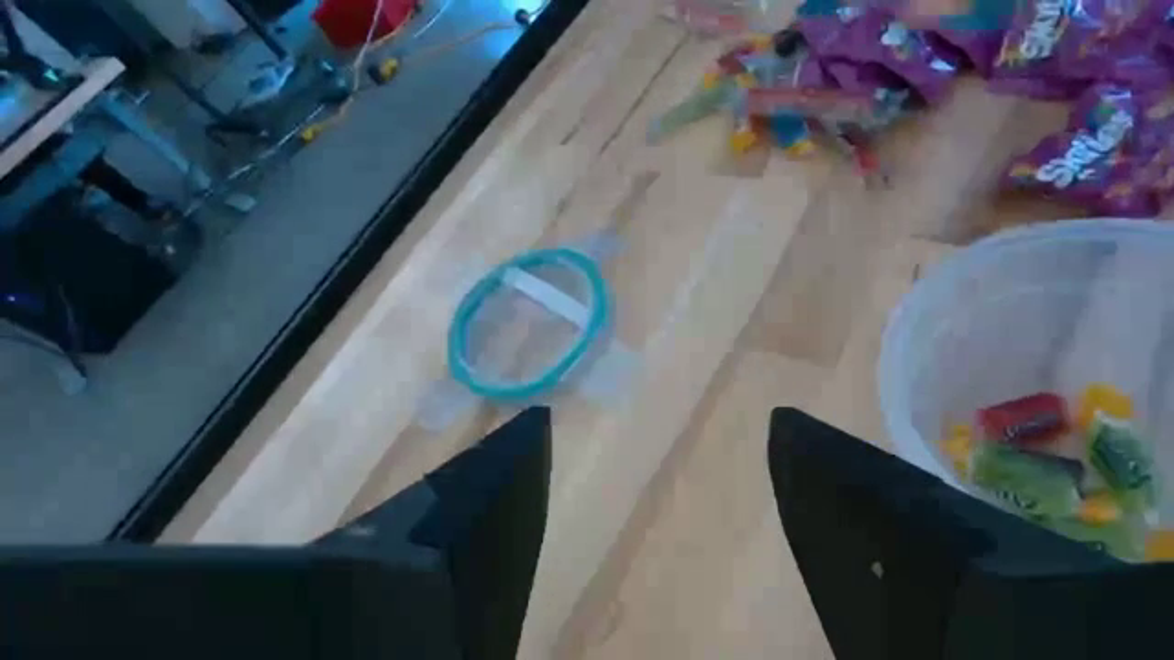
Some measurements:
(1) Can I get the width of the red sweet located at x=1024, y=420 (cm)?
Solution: The width across the red sweet located at x=1024, y=420 works out to 1.6 centimeters.
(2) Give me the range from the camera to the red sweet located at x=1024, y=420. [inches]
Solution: In camera coordinates, the red sweet located at x=1024, y=420 has a depth of 8.4 inches.
